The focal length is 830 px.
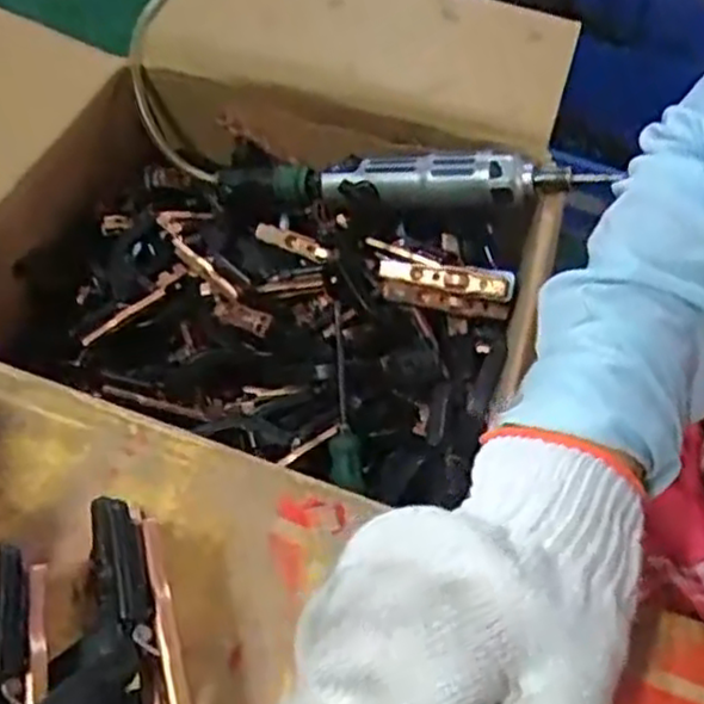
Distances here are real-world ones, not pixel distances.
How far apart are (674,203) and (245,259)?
388 mm

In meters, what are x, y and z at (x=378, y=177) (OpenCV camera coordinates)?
(0.020, -0.126, 0.595)

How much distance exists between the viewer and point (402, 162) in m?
0.593

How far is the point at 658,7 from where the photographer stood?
5.339ft

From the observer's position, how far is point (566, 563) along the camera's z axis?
0.229 m

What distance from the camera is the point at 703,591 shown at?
35.8 centimetres

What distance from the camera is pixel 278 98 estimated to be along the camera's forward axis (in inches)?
25.52

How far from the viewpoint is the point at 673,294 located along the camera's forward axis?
0.301 m

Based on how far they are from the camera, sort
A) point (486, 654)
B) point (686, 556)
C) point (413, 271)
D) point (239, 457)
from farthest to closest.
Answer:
point (413, 271) > point (686, 556) > point (239, 457) > point (486, 654)

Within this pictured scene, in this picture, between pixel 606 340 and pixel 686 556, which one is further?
pixel 686 556

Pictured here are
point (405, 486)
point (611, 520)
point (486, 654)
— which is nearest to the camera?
point (486, 654)

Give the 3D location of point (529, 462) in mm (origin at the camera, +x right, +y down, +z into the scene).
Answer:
(58, 36, 267)

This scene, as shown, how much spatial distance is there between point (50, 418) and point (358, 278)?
33.7cm

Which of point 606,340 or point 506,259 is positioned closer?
point 606,340

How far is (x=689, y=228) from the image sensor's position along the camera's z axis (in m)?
0.316

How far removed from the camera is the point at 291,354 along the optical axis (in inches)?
22.92

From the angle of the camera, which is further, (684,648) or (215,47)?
(215,47)

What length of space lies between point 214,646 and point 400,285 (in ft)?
1.189

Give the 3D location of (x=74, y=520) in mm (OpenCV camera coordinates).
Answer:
(-103, 63, 315)

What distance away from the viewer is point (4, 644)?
0.251 meters

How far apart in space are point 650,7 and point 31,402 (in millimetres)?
1632

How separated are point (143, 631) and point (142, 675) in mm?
12

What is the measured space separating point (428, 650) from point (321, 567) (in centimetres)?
10.5
